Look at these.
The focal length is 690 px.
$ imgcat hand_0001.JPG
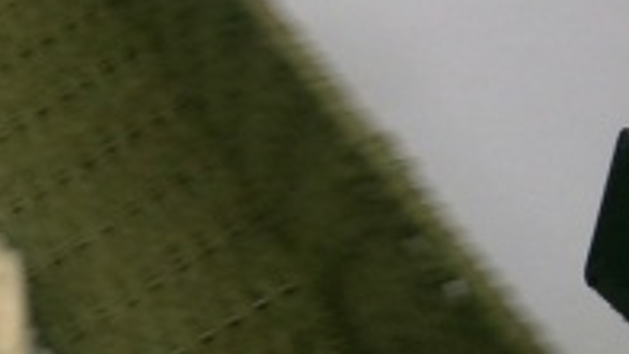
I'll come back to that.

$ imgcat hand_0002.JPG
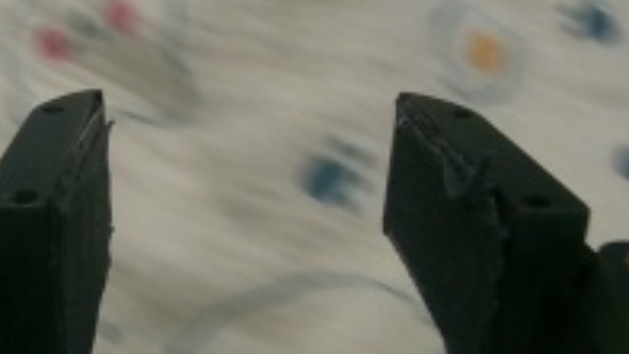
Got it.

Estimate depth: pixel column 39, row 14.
The camera is 178 millimeters from pixel column 39, row 14.
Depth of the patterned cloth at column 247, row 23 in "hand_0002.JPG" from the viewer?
Approximately 190 millimeters.
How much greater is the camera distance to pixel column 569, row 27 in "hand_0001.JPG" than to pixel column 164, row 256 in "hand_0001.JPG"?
Estimated 45 millimeters.
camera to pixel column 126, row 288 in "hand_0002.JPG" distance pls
The depth is 148 millimeters.
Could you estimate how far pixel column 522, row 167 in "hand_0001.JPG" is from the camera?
256 millimeters from the camera.
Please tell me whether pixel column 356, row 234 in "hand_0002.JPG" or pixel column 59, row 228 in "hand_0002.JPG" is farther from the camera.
It's pixel column 356, row 234 in "hand_0002.JPG".
